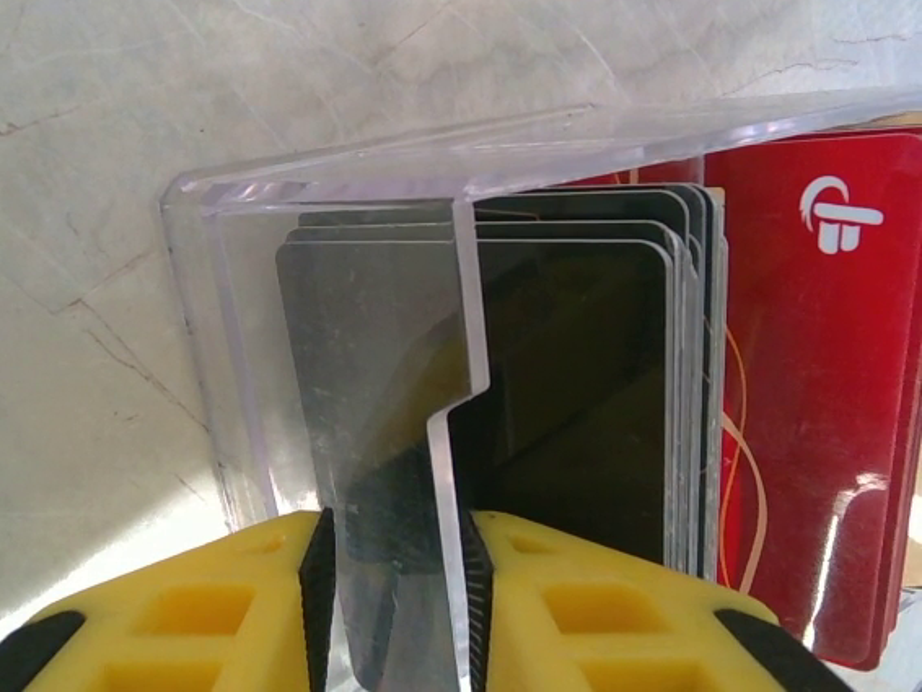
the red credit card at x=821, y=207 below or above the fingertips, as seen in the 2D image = above
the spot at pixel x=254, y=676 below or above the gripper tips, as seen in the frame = below
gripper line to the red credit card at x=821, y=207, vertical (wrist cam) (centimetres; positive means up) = 4.5
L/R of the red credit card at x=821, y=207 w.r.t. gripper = right
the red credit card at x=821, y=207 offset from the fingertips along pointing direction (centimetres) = 2.0
